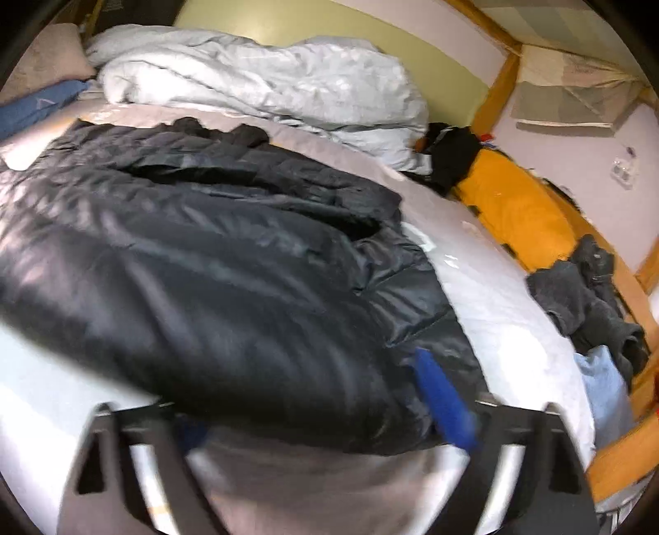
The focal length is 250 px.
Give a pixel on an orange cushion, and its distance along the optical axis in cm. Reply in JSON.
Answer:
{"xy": [511, 206], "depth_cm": 55.8}

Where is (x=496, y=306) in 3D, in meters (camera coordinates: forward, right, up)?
(0.284, 0.228, -0.039)

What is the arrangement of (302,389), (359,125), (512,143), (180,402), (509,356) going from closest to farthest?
(180,402) → (302,389) → (509,356) → (359,125) → (512,143)

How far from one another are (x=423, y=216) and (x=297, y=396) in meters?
0.424

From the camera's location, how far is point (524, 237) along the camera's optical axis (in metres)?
0.507

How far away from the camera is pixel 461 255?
360 mm

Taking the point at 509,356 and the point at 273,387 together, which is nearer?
the point at 273,387

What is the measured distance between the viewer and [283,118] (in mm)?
587

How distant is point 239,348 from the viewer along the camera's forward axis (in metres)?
0.093

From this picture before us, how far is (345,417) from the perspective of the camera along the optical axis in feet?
0.313

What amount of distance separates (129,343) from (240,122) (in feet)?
1.963

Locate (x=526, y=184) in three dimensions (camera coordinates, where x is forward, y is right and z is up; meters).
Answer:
(0.529, 0.584, 0.273)

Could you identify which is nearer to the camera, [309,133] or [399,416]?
[399,416]

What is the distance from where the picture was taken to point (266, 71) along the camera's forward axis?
0.530m

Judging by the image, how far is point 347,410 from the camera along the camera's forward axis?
97 millimetres

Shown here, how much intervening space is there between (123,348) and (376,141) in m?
0.696

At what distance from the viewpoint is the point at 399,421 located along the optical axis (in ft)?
0.336

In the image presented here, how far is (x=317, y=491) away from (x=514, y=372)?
0.759ft
